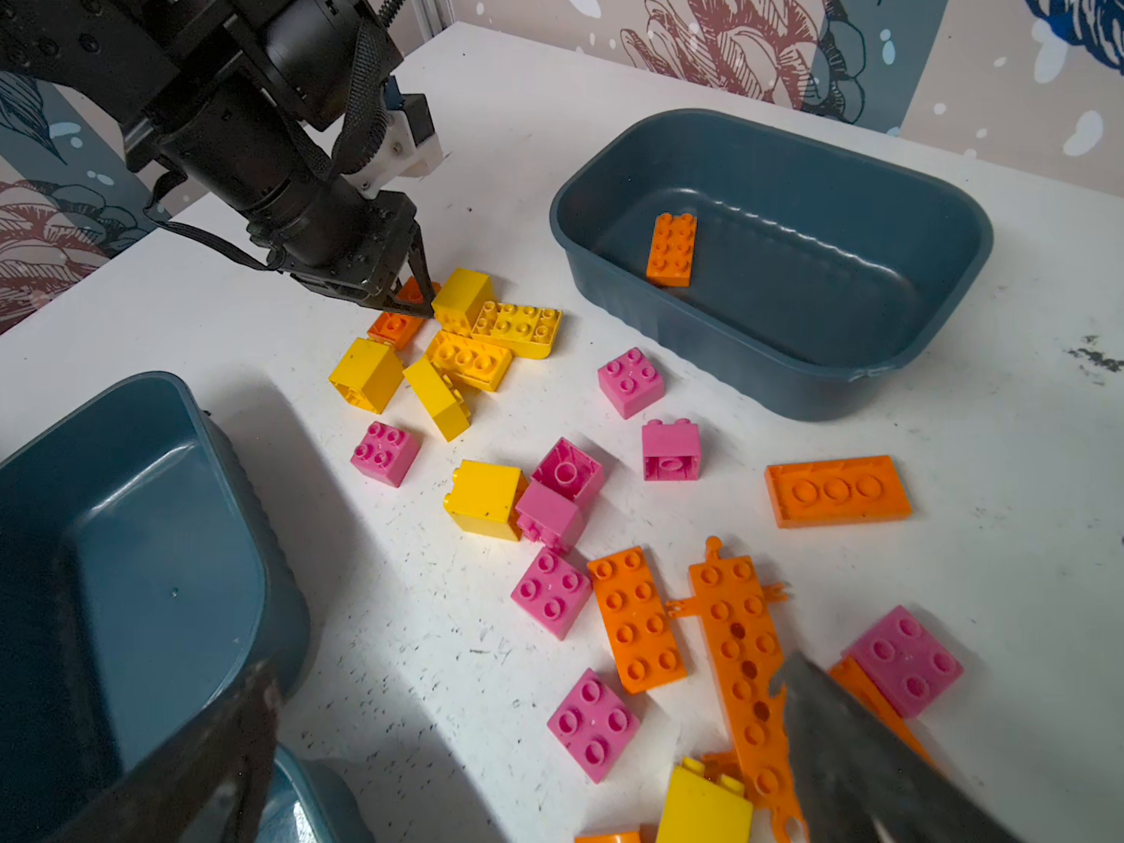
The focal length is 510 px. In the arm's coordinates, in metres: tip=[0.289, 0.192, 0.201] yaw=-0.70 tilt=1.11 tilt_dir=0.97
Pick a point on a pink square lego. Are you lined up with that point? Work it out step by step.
Pink square lego: at (592, 723)
Spot straight below the gripper: (600, 747)
Gap right in the image ≈ -0.004 m
Gap up in the image ≈ 0.009 m
Image right, in the arm's axes = (cos(yaw), sin(yaw)) = (cos(-0.70), sin(-0.70)) = (0.765, -0.644)
Image up, in the arm's axes = (-sin(yaw), cos(yaw)) = (0.644, 0.765)
Move = gap right × image right + gap up × image up = -0.004 × (0.765, -0.644) + 0.009 × (0.644, 0.765) = (0.003, 0.009) m
New position = tip + move = (0.289, 0.192) + (0.003, 0.009) = (0.292, 0.201) m
Distance to move = √(0.003² + 0.009²) = 0.009 m
Lined up (within 0.02 m)? 0.009 < 0.02, so yes
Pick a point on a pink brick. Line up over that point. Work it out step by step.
Pink brick: at (552, 591)
Spot straight below the gripper: (600, 747)
Gap right in the image ≈ -0.021 m
Gap up in the image ≈ 0.065 m
Image right, in the arm's axes = (cos(yaw), sin(yaw)) = (cos(-0.70), sin(-0.70)) = (0.765, -0.644)
Image up, in the arm's axes = (-sin(yaw), cos(yaw)) = (0.644, 0.765)
Move = gap right × image right + gap up × image up = -0.021 × (0.765, -0.644) + 0.065 × (0.644, 0.765) = (0.026, 0.063) m
New position = tip + move = (0.289, 0.192) + (0.026, 0.063) = (0.315, 0.255) m
Distance to move = √(0.026² + 0.063²) = 0.068 m
Lined up before moving (within 0.02 m)? 0.068 ≥ 0.02, so no
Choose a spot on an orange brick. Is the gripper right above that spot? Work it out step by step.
Orange brick: at (849, 491)
Spot straight below the gripper: (600, 747)
Gap right in the image ≈ 0.140 m
Gap up in the image ≈ 0.106 m
Image right, in the arm's axes = (cos(yaw), sin(yaw)) = (cos(-0.70), sin(-0.70)) = (0.765, -0.644)
Image up, in the arm's axes = (-sin(yaw), cos(yaw)) = (0.644, 0.765)
Move = gap right × image right + gap up × image up = 0.140 × (0.765, -0.644) + 0.106 × (0.644, 0.765) = (0.175, -0.009) m
New position = tip + move = (0.289, 0.192) + (0.175, -0.009) = (0.464, 0.183) m
Distance to move = √(0.175² + (-0.009)²) = 0.175 m
Lined up (within 0.02 m)? 0.175 ≥ 0.02, so no
